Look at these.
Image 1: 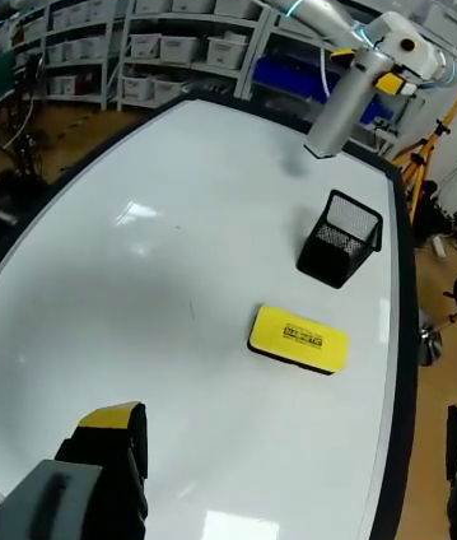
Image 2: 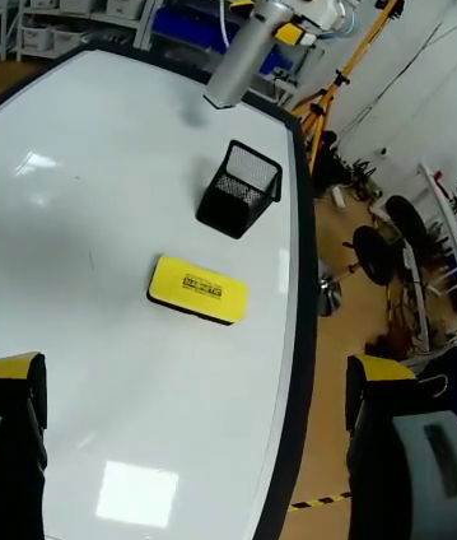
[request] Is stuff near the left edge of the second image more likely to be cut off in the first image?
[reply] no
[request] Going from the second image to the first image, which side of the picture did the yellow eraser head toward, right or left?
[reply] right
